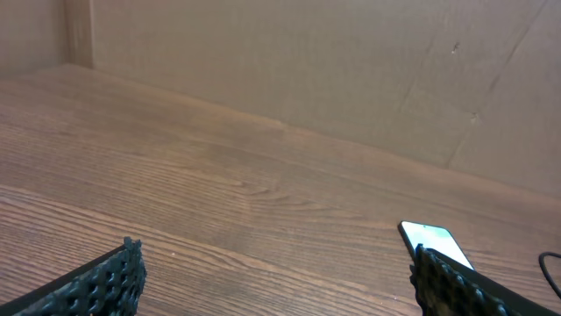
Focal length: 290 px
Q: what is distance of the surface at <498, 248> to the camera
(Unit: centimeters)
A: About 40.7 cm
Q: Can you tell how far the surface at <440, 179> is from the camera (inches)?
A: About 21.9 in
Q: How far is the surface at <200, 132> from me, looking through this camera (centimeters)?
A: About 49.3 cm
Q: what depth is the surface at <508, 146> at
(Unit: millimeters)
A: About 581 mm
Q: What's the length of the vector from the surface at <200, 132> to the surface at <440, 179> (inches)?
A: About 18.3 in
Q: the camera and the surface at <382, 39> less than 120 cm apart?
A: Yes
